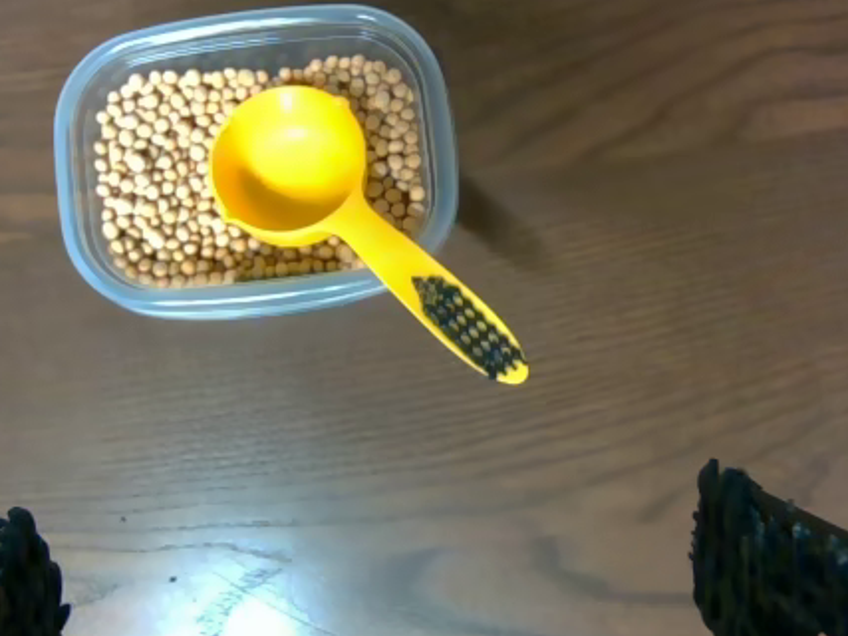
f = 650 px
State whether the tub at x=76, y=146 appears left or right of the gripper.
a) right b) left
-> b)
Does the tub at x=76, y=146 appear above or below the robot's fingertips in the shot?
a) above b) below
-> a)
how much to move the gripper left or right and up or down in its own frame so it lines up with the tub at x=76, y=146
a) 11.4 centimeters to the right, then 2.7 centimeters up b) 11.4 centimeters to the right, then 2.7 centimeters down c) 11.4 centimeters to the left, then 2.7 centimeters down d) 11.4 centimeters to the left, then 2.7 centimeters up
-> d)
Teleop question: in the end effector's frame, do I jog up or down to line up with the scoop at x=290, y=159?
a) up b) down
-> a)
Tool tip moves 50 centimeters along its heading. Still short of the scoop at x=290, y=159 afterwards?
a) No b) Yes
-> a)
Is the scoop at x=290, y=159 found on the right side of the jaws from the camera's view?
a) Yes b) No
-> b)
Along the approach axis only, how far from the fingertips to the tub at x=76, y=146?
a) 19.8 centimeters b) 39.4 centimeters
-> a)
